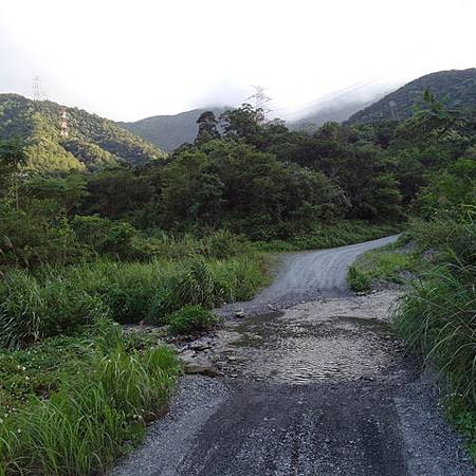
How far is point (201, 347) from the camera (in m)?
5.97
